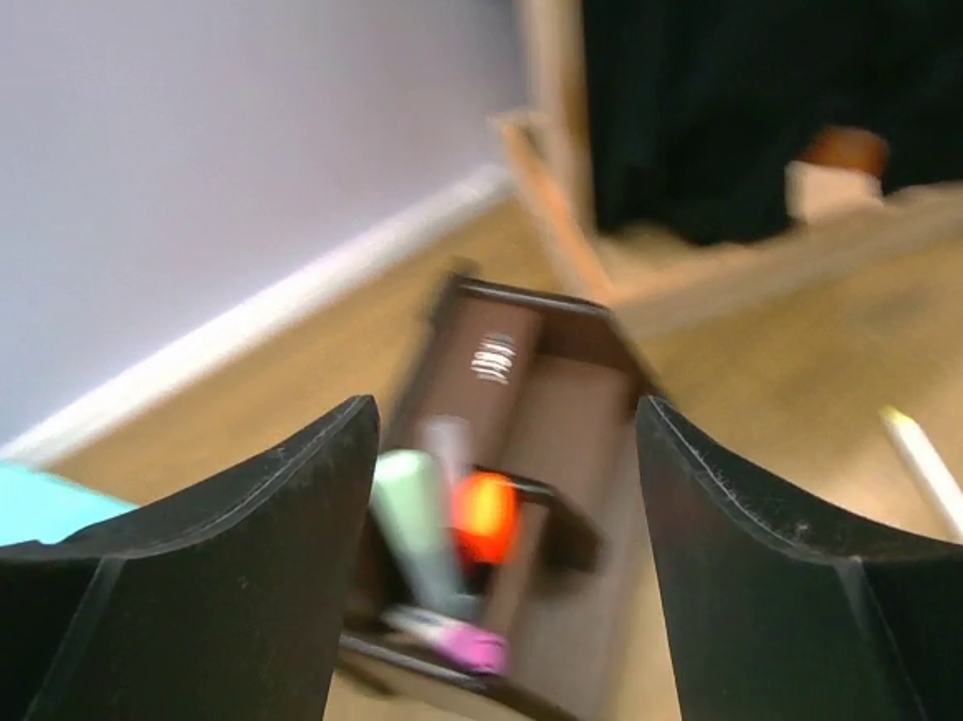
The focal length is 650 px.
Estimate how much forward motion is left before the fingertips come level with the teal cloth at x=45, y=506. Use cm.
roughly 10.3 centimeters
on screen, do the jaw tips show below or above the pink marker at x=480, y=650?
above
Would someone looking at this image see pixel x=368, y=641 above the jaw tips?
no
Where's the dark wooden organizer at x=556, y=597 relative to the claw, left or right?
right
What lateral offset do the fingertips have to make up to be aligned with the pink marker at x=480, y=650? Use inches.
left 0.5 inches
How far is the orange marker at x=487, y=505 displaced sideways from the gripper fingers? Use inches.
left 0.5 inches
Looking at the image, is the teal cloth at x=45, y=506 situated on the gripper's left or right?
left
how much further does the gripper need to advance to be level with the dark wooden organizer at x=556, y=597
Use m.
roughly 0.026 meters
